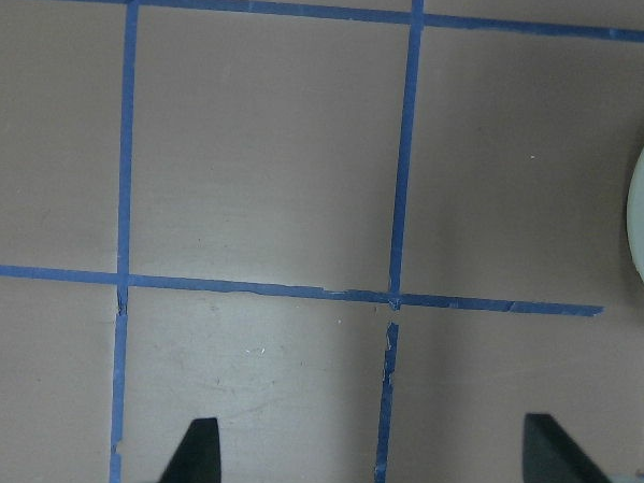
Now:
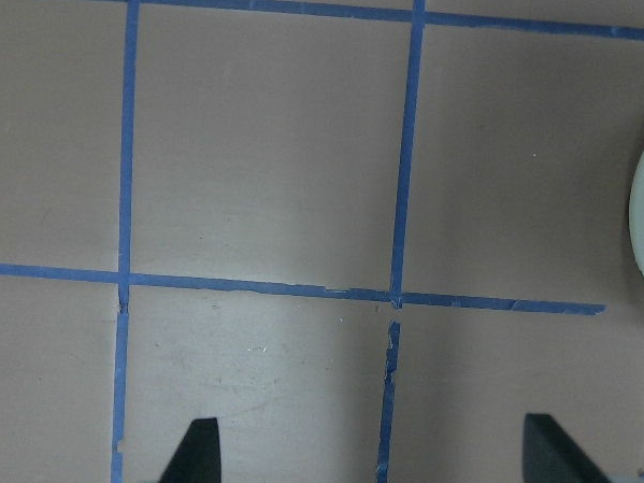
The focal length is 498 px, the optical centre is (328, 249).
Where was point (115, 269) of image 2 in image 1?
[114, 270]
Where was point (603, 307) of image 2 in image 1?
[602, 308]
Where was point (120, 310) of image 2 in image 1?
[119, 311]
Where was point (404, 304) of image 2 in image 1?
[402, 306]
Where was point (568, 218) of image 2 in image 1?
[566, 220]
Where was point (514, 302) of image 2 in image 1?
[512, 304]
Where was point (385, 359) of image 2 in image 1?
[383, 361]
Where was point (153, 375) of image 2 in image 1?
[151, 377]
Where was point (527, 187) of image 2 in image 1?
[525, 189]
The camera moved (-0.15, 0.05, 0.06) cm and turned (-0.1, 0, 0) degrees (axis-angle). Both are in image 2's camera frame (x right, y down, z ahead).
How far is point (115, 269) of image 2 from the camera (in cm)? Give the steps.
Same point in image 1: (114, 270)
Lens distortion: small
With the camera's turn undone = (114, 270) rotated by (0.1, 0, 0) degrees = (114, 269)
Parallax in x = 114 - 115 = -1 px, too small to triangulate
Depth by eye: about 43.8 cm
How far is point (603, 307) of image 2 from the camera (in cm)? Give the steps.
Same point in image 1: (602, 308)
Lens distortion: small
With the camera's turn undone = (602, 308) rotated by (0.1, 0, 0) degrees = (602, 307)
Parallax in x = 602 - 603 = -1 px, too small to triangulate
Depth by eye: about 44.0 cm
